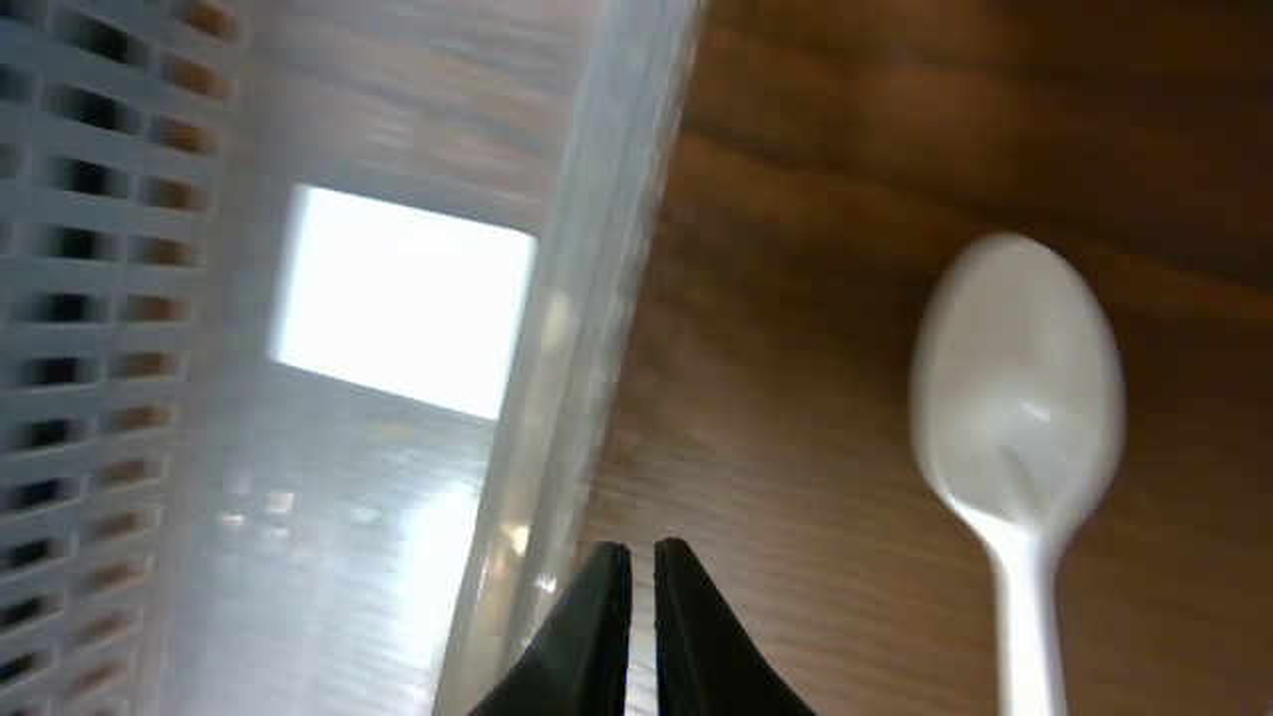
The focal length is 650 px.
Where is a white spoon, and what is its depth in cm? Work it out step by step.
Pixel: (1019, 376)
Endpoints: (925, 475), (1110, 475)
Size in the image = 1110 - 925 = 185 px
True size ≈ 3.9 cm
Depth = focal length × true size / size in the image = 650 × 3.9 / 185 = 13.7 cm
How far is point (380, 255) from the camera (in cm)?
16.1
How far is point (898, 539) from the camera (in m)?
0.147
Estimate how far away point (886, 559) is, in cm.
14.8
